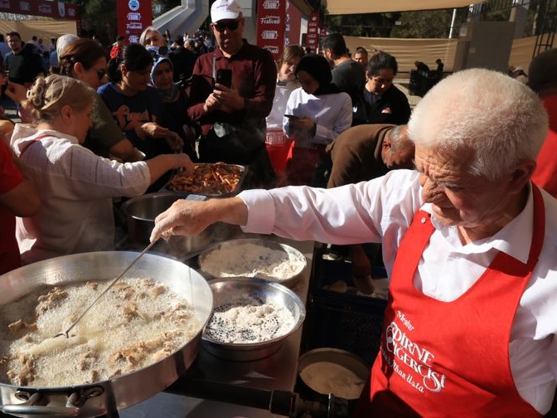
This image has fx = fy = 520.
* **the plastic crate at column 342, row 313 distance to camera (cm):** 202.1
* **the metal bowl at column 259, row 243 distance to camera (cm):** 198.7
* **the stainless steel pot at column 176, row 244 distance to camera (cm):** 187.4
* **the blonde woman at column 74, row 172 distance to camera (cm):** 174.8
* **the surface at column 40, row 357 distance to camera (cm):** 120.2
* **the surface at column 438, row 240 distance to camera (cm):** 136.8
